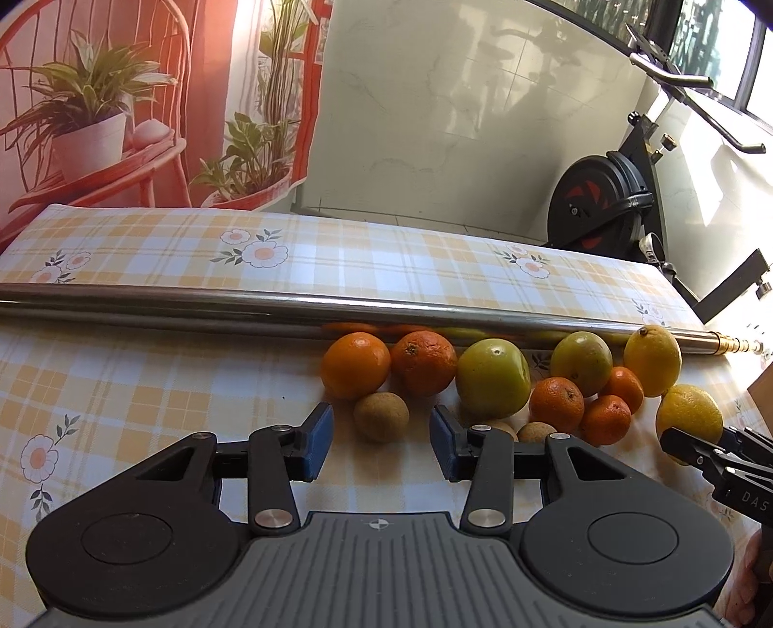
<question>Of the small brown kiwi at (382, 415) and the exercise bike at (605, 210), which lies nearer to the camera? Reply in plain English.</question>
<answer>The small brown kiwi, it seems.</answer>
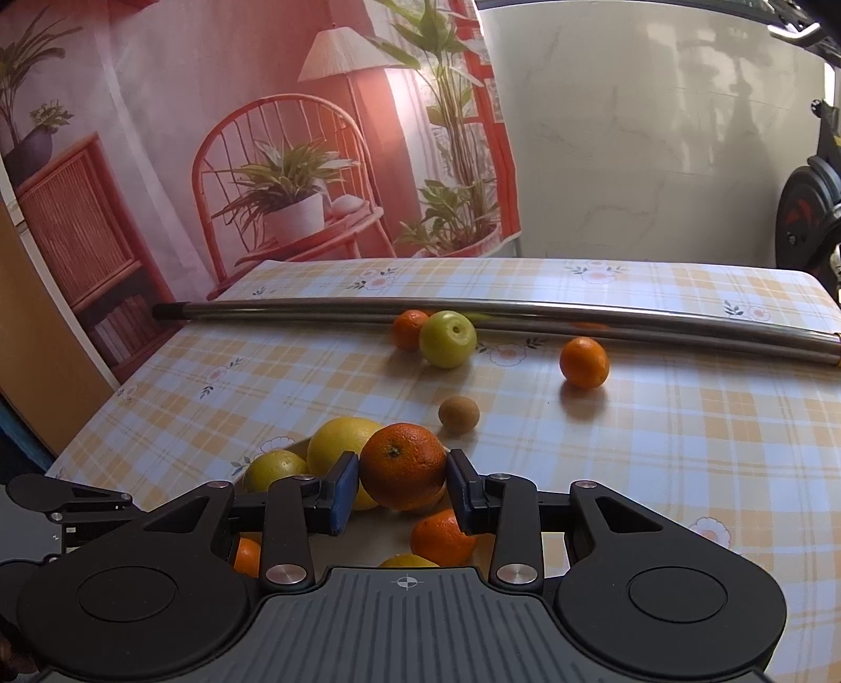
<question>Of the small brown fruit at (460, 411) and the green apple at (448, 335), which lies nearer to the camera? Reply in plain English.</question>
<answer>The small brown fruit, it seems.</answer>
